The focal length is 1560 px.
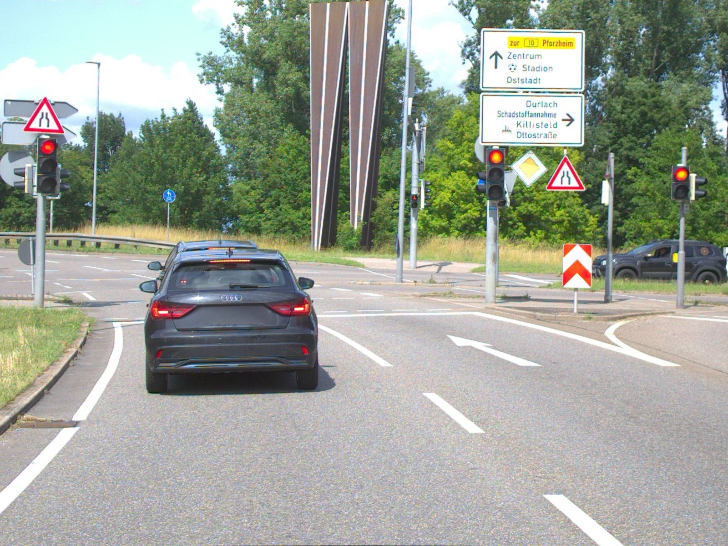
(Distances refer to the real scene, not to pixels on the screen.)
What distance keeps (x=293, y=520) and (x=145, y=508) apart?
933mm

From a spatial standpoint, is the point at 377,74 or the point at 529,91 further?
the point at 377,74

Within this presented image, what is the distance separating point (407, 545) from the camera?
789cm

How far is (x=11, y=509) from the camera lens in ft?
29.1

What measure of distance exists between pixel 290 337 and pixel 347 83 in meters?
59.8

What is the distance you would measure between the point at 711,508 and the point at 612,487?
0.74 m

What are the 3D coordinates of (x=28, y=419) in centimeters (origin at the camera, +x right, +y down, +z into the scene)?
(-279, 121, 1296)

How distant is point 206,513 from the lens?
8838 millimetres

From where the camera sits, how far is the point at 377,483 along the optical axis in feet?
32.3

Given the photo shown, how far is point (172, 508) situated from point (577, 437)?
4319 millimetres

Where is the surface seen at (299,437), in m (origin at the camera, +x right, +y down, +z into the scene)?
(-0.50, 1.26, 12.02)

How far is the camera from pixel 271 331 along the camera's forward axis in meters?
15.0

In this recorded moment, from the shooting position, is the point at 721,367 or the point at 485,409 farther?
the point at 721,367

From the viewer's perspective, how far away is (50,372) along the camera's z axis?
53.7 ft

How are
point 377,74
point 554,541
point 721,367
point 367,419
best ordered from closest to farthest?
point 554,541
point 367,419
point 721,367
point 377,74

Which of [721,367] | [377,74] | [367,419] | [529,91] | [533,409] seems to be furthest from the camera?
[377,74]

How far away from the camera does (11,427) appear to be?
1215 cm

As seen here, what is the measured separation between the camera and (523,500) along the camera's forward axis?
9198mm

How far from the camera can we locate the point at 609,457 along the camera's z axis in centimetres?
1114

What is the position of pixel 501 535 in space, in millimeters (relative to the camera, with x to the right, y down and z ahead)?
(719, 1364, 8158)

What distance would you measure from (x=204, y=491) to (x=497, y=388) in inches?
264

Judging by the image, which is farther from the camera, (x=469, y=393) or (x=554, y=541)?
(x=469, y=393)

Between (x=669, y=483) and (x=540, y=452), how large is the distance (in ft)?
4.50
